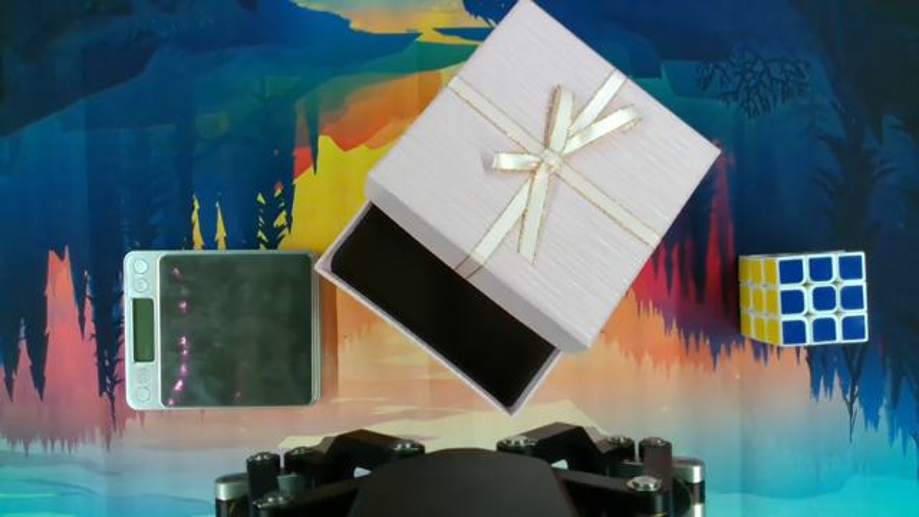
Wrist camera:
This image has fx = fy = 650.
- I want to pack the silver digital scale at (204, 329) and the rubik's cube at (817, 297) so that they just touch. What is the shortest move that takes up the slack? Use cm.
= 28.2
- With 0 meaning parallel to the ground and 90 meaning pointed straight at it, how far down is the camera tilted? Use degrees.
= 90
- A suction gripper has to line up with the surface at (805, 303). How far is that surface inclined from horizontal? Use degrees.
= 1
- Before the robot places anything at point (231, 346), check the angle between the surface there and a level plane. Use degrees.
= 1
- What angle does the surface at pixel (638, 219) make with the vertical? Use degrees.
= 69
